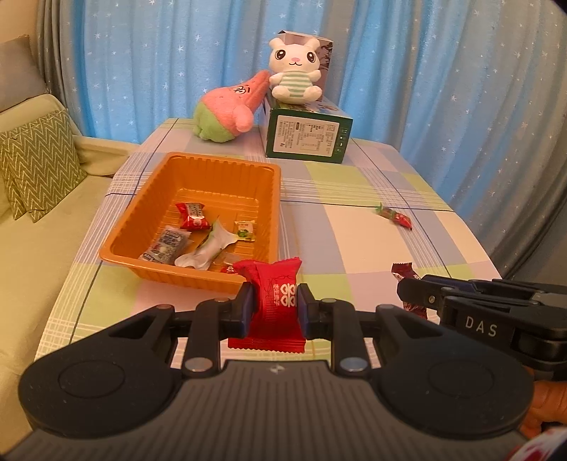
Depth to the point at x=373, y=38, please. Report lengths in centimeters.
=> Around 73.0cm.
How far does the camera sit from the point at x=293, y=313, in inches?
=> Approximately 5.3in.
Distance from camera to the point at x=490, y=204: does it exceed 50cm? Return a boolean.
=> True
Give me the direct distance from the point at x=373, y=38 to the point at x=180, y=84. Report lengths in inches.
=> About 29.9in.
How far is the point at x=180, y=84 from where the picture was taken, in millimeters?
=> Approximately 903mm.
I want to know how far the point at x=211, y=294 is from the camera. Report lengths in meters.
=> Roughly 0.329m.
